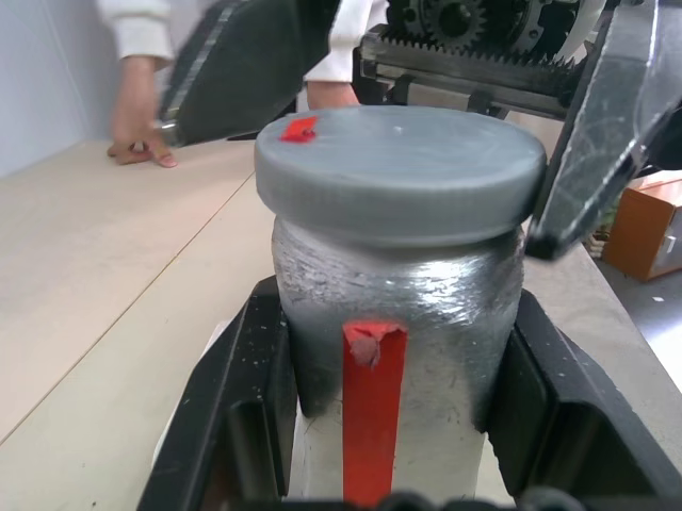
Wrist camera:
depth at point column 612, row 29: 0.072 m
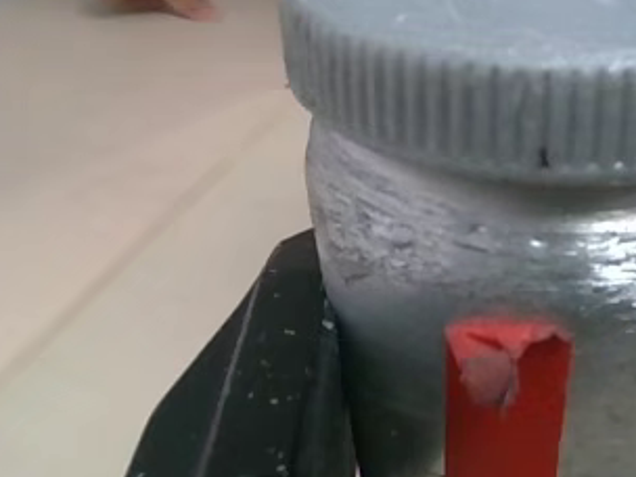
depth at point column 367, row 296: 0.068 m
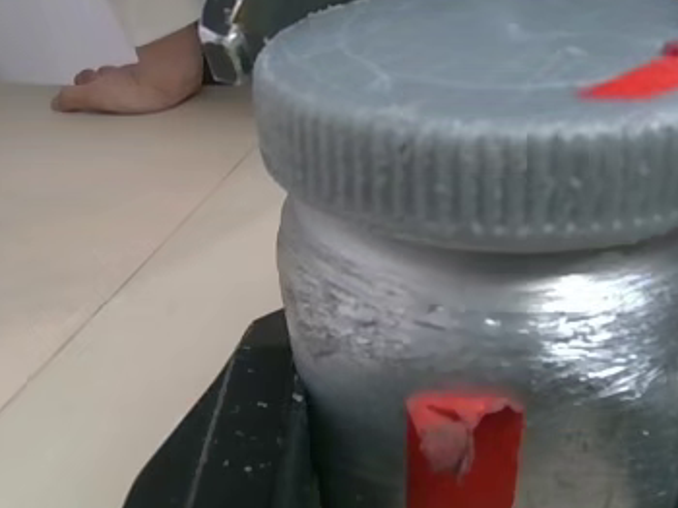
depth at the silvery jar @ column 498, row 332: 0.057 m
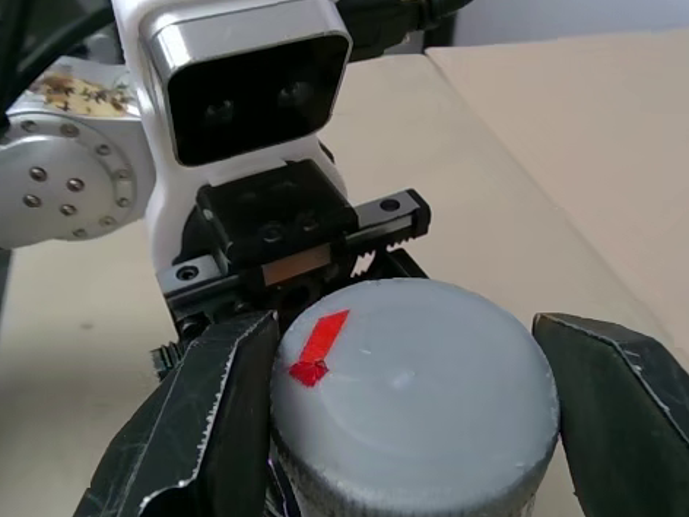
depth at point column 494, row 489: 0.077 m
